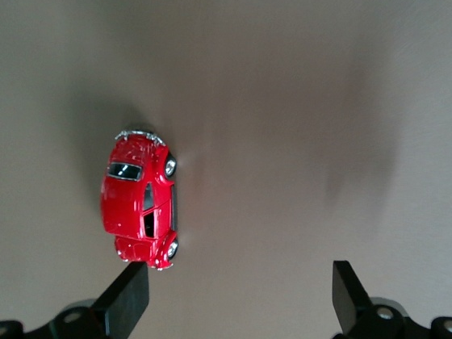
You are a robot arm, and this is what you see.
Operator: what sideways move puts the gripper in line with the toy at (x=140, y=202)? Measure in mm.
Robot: About 73 mm to the left.
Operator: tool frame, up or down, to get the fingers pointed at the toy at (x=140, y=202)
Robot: You'd move up.
